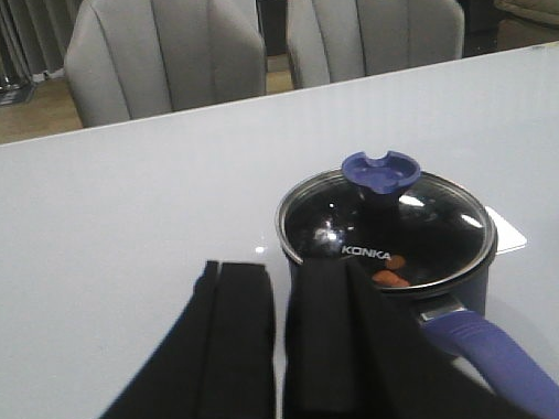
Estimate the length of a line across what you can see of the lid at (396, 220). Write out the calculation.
True size ~ 17.4 cm
Edges: (290, 192), (493, 247)
Size in pixels = sqrt((493 - 290)**2 + (247 - 192)**2) = 210 px
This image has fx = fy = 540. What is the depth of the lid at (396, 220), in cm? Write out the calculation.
Depth = focal length * true size / size in pixels = 540 * 17.4 / 210 = 44.7 cm
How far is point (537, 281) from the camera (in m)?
0.489
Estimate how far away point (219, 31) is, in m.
1.356
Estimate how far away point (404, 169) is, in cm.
41.9
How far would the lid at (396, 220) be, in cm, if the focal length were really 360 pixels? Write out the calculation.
Depth = focal length * true size / size in pixels = 360 * 17.4 / 210 = 29.8 cm
